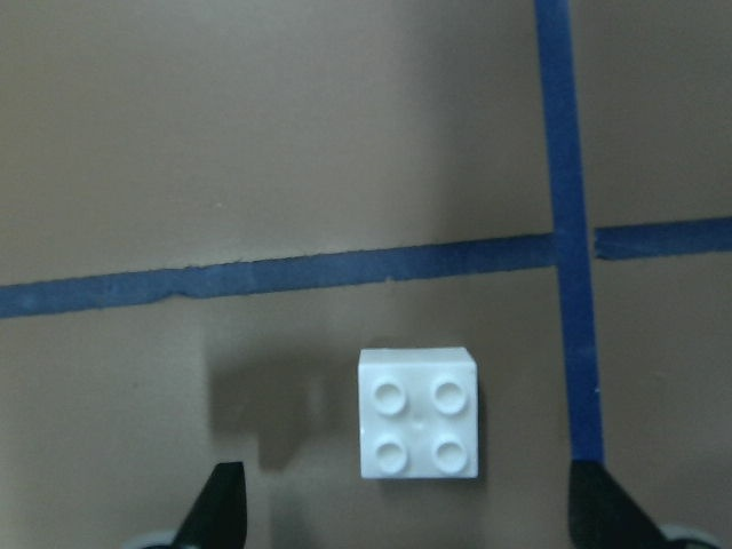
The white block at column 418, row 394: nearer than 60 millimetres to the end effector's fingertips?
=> Yes.
